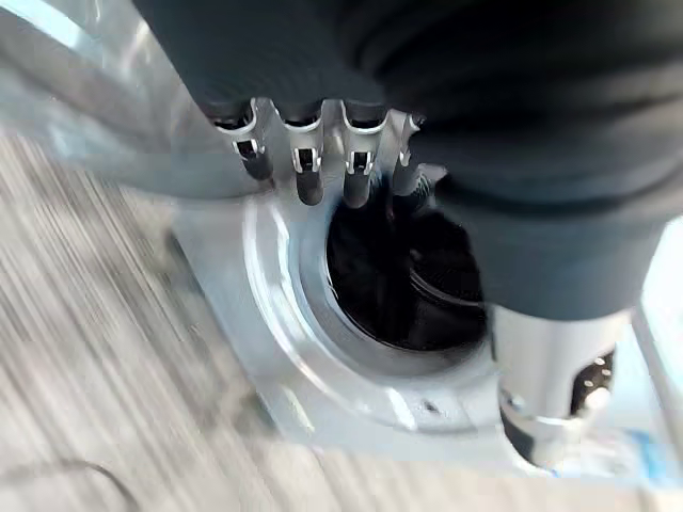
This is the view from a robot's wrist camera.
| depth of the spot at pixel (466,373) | 15.7 in |
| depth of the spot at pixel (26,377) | 18.0 in |
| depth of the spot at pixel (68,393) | 19.0 in |
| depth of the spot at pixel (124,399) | 20.8 in |
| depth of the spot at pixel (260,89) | 3.4 in |
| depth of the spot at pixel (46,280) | 19.9 in |
